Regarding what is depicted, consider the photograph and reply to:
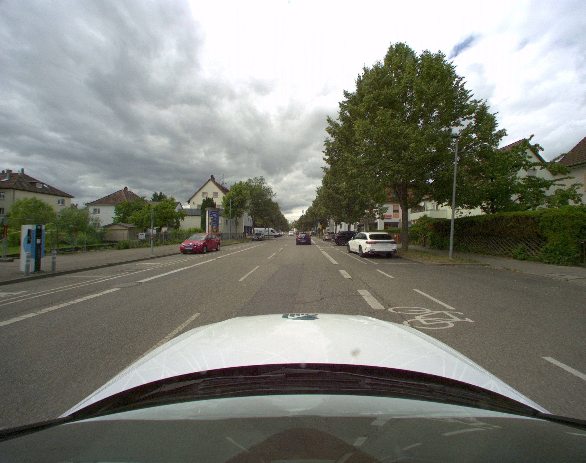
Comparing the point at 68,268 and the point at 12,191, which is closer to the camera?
the point at 68,268

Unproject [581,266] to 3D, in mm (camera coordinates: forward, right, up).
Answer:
(7984, 10340, -1303)

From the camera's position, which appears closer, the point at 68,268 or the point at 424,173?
the point at 68,268

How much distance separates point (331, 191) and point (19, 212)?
45.8 metres

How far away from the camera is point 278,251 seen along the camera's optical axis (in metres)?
17.3

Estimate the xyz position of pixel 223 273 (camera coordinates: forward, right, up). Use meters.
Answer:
(8.41, -2.84, -1.62)

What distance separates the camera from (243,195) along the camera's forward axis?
1308 inches

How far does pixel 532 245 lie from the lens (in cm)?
963

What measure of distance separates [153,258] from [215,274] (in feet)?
25.7

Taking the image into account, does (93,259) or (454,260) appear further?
(93,259)

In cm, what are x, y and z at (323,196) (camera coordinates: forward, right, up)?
(2925, 347, 440)

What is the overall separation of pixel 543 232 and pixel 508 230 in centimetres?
156

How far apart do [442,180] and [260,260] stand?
11096 millimetres

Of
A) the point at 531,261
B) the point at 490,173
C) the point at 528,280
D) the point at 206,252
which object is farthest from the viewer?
the point at 206,252

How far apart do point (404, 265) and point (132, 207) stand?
39.3 meters

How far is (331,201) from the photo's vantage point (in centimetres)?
2873

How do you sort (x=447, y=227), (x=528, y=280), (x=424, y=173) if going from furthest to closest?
(x=447, y=227), (x=424, y=173), (x=528, y=280)

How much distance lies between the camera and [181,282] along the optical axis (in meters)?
6.76

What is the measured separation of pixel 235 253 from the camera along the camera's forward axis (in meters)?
15.6

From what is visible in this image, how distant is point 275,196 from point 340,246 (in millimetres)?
28124

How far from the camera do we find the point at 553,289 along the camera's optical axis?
18.0 feet

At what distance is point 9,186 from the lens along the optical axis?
130 ft

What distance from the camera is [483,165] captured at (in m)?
11.8
